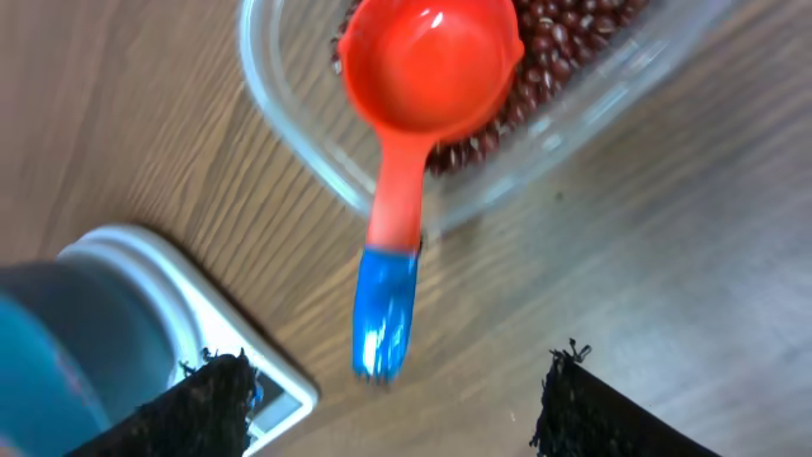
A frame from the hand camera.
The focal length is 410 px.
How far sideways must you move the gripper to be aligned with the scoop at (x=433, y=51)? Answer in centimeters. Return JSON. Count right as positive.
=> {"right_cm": 1.2}
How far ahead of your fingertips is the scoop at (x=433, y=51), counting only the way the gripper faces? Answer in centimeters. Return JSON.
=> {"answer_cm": 10.7}
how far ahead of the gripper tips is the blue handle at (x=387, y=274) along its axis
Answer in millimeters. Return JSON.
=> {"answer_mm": 59}
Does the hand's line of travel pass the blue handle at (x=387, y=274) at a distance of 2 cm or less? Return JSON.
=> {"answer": true}
